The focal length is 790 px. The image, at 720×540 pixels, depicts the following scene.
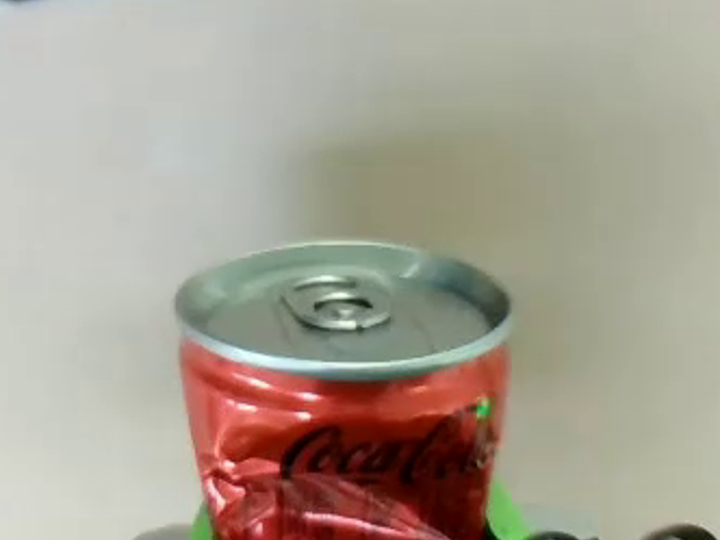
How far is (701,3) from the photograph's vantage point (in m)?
0.170

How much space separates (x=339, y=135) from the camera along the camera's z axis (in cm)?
17.9

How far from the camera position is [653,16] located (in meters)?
0.171

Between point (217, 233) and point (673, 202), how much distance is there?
0.112m

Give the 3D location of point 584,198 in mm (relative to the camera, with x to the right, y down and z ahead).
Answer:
(54, -17, 185)

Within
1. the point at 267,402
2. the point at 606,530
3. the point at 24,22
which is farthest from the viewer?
the point at 606,530

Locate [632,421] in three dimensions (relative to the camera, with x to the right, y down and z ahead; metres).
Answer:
(0.075, 0.041, 0.204)

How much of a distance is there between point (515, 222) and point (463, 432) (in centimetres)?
8.4

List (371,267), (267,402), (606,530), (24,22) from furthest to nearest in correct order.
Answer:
(606,530)
(24,22)
(371,267)
(267,402)

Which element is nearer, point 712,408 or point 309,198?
point 309,198

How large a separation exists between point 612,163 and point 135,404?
0.443ft

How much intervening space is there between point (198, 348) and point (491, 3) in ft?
0.346

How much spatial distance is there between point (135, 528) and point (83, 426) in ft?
0.115

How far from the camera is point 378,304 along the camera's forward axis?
0.127 meters

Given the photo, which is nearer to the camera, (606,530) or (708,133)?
(708,133)

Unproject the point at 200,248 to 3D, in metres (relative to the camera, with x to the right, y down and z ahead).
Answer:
(-0.038, -0.005, 0.186)

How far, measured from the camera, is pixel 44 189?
18.1 centimetres

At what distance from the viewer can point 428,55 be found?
173 millimetres

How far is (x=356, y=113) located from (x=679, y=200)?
0.083 metres

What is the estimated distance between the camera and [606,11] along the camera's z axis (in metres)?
0.171

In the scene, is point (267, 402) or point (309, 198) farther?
point (309, 198)

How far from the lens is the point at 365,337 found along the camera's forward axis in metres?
0.116

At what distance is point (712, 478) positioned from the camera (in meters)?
0.211
